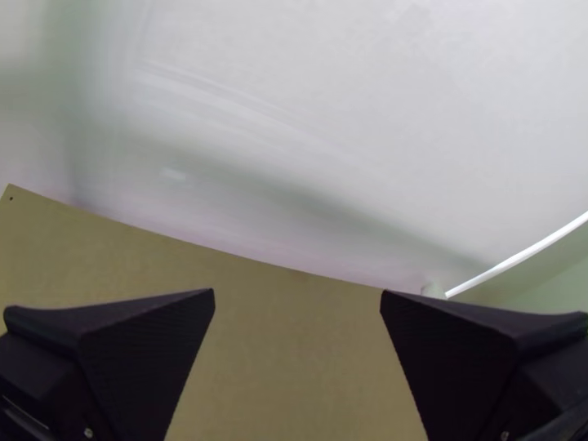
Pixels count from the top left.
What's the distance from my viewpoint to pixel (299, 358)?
around 45.9 cm
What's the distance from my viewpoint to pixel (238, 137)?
around 36.1 cm
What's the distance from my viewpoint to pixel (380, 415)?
around 47.1 cm
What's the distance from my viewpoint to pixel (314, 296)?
around 55.1 cm
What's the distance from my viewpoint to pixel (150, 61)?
around 25.3 cm
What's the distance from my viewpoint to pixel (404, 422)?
around 48.7 cm
